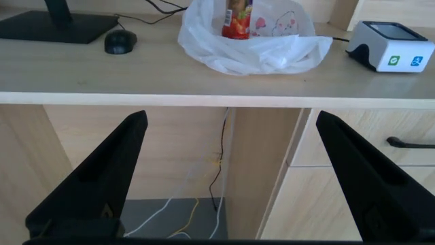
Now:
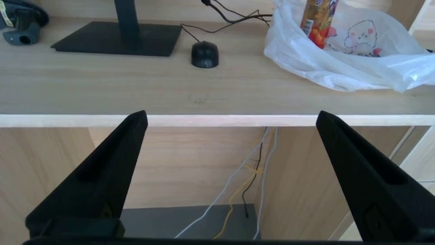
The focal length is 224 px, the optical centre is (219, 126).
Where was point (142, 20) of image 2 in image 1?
[89, 11]
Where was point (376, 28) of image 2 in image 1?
[296, 18]
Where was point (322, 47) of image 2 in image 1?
[246, 36]
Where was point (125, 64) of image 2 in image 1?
[38, 50]
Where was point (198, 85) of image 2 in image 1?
[94, 68]
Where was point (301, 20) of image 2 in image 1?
[222, 10]
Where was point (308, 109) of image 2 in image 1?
[183, 90]
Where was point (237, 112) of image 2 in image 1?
[109, 91]
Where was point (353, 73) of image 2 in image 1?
[238, 57]
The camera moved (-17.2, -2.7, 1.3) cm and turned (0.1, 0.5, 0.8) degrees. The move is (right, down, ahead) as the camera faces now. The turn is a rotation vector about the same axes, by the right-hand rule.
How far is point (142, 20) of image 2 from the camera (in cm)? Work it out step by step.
In image 1: (89, 11)
Lens distortion: small
With the camera's turn undone = (89, 11) rotated by (-0.1, -0.5, -0.8) degrees = (85, 13)
Disparity in x = 85 - 142 = -57 px
Pixels from centre = 85 - 219 = -134 px
Depth = (focal length × move right - pixels from centre × move ahead) / disparity = (224 × (-17.2) - (-134) × 1.3) / (-57) = (-3852.8 - (-174.2)) / (-57) = -3678.6 / (-57) = 64.5 cm
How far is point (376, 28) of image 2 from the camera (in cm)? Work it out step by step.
In image 1: (296, 18)
Lens distortion: small
With the camera's turn undone = (296, 18) rotated by (-0.1, -0.5, -0.8) degrees = (292, 18)
Disparity in x = 292 - 376 = -84 px
Pixels from centre = 292 - 219 = 73 px
Depth = (focal length × move right - pixels from centre × move ahead) / disparity = (224 × (-17.2) - 73 × 1.3) / (-84) = (-3852.8 - 94.9) / (-84) = -3947.7 / (-84) = 47.0 cm
